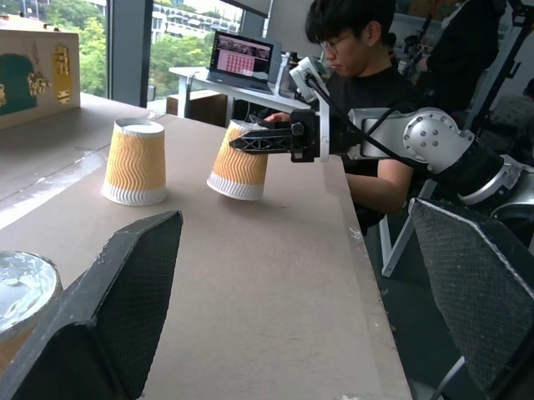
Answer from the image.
Input: In top-left-origin pixel coordinates, would checking whether the y of the paper cup is below the y of the laptop numerically return true?
Output: no
Input: If you trim the photo inward from its right edge, which gets cut off first, the laptop or the paper cup?
Output: the laptop
Input: Suppose the right arm holds the paper cup and the left arm holds the laptop, each across its width. Which arm has its fingers closer together, left arm or right arm?
Output: right arm
Input: If you need the shorter item, which of the paper cup or the laptop should you not choose?
Output: the laptop
Input: Suppose the paper cup gets towed away from the laptop. Which side of the paper cup is at the back, left or right?
Output: right
Input: Pulled directly away from the camera, would the laptop lead the way ahead of the paper cup?
Output: yes
